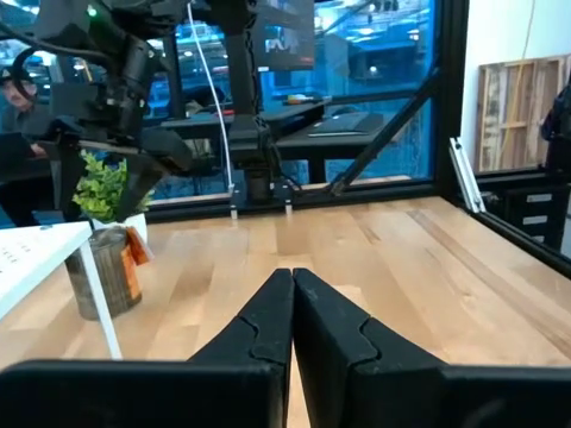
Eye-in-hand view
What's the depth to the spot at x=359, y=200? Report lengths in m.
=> 0.797 meters
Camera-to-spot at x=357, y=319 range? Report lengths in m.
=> 0.075 meters
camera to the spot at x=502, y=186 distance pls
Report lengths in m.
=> 0.808 meters
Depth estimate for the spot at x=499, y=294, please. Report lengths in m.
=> 0.453 meters
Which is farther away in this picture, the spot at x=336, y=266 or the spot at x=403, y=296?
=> the spot at x=336, y=266
